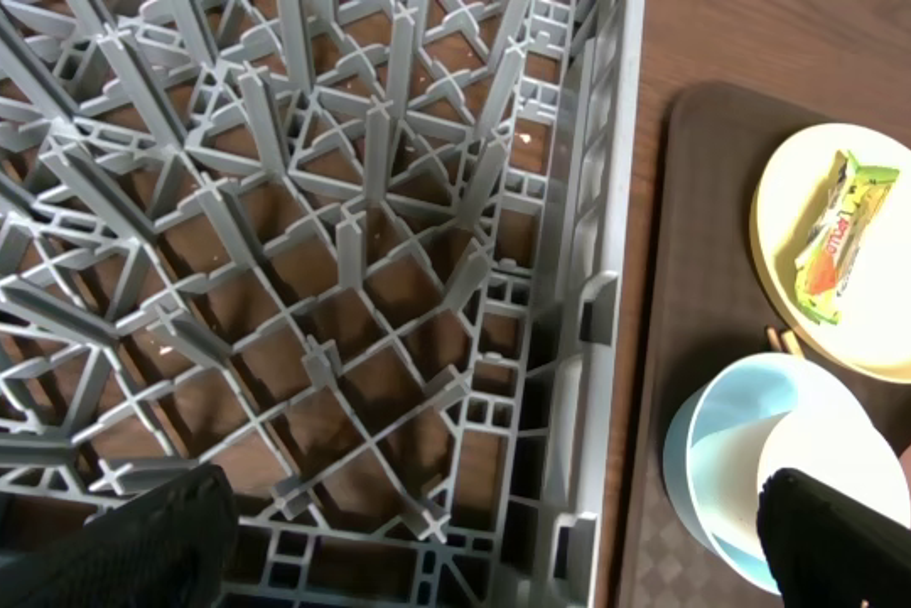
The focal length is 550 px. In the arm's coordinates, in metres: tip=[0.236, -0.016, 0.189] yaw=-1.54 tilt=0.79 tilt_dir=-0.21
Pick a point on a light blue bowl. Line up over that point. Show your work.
Light blue bowl: pixel (760, 385)
Spot straight below the gripper: (396, 481)
Offset right in the image ≈ 0.199 m
Offset up in the image ≈ 0.053 m
Image right, in the arm's axes = (cos(yaw), sin(yaw)) = (cos(-1.54), sin(-1.54)) = (0.031, -1.000)
Image up, in the arm's axes = (-sin(yaw), cos(yaw)) = (1.000, 0.031)
Move = offset right · image right + offset up · image up = 0.199 · (0.031, -1.000) + 0.053 · (1.000, 0.031) = (0.059, -0.197) m
New position = tip + move = (0.236, -0.016) + (0.059, -0.197) = (0.295, -0.213) m
Distance to move = √(0.059² + (-0.197)²) = 0.206 m
Lined up to begin with (within 0.02 m)? 0.206 ≥ 0.02, so no
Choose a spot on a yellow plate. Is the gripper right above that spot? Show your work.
Yellow plate: pixel (905, 335)
Spot straight below the gripper: (396, 481)
Offset right in the image ≈ 0.336 m
Offset up in the image ≈ 0.097 m
Image right, in the arm's axes = (cos(yaw), sin(yaw)) = (cos(-1.54), sin(-1.54)) = (0.031, -1.000)
Image up, in the arm's axes = (-sin(yaw), cos(yaw)) = (1.000, 0.031)
Move = offset right · image right + offset up · image up = 0.336 · (0.031, -1.000) + 0.097 · (1.000, 0.031) = (0.107, -0.333) m
New position = tip + move = (0.236, -0.016) + (0.107, -0.333) = (0.343, -0.349) m
Distance to move = √(0.107² + (-0.333)²) = 0.350 m
Lined up (within 0.02 m)? 0.350 ≥ 0.02, so no
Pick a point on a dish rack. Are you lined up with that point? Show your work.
Dish rack: pixel (287, 225)
Spot straight below the gripper: (396, 481)
Offset right in the image ≈ -0.067 m
Offset up in the image ≈ 0.132 m
Image right, in the arm's axes = (cos(yaw), sin(yaw)) = (cos(-1.54), sin(-1.54)) = (0.031, -1.000)
Image up, in the arm's axes = (-sin(yaw), cos(yaw)) = (1.000, 0.031)
Move = offset right · image right + offset up · image up = -0.067 · (0.031, -1.000) + 0.132 · (1.000, 0.031) = (0.130, 0.071) m
New position = tip + move = (0.236, -0.016) + (0.130, 0.071) = (0.366, 0.055) m
Distance to move = √(0.130² + 0.071²) = 0.148 m
Lined up (within 0.02 m)? 0.148 ≥ 0.02, so no
